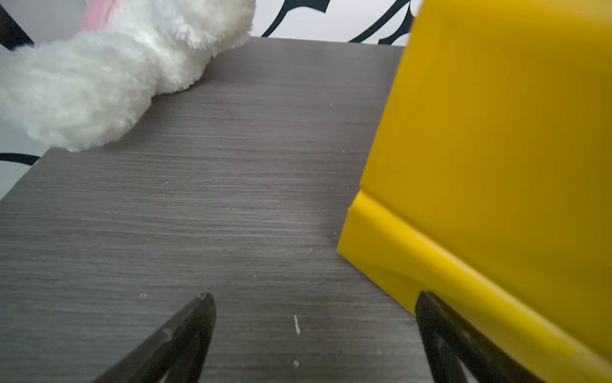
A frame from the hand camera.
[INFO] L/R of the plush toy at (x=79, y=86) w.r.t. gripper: Left
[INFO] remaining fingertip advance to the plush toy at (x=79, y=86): 8.8cm
